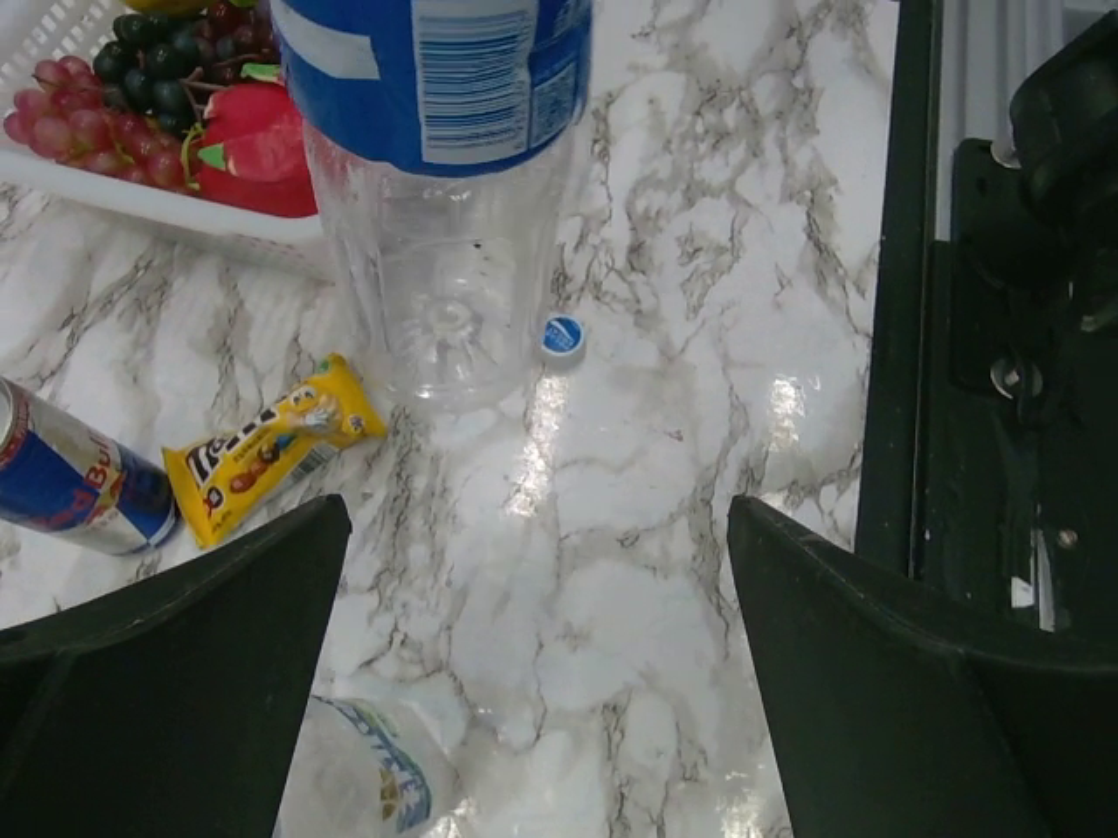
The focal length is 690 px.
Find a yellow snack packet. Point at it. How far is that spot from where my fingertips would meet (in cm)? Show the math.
Where the fingertips would meet: at (534, 513), depth: about 14.9 cm
Yellow snack packet: at (222, 475), depth: about 36.7 cm
Forward = object depth - fingertip depth = 36.7 - 14.9 = 21.8 cm
Right of the fingertips: about -17.7 cm
Down from the fingertips: about 0.7 cm
Total distance = sqrt(forward^2 + right^2 + down^2) = sqrt(21.8^2 + (-17.7)^2 + 0.7^2) = 28.1 cm
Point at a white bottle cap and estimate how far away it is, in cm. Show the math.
Position in the image: (565, 336)
Edge pixels: (563, 315), (563, 369)
Size in pixels = 369 - 315 = 54 px
Real size: about 3.3 cm
Distance from the camera = focal length * real size / size in pixels = 690 * 3.3 / 54 = 42.2 cm
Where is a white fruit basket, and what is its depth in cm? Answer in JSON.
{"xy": [41, 30], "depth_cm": 41.3}
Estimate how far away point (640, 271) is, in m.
0.45
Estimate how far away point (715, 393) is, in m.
0.41
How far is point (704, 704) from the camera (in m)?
0.35
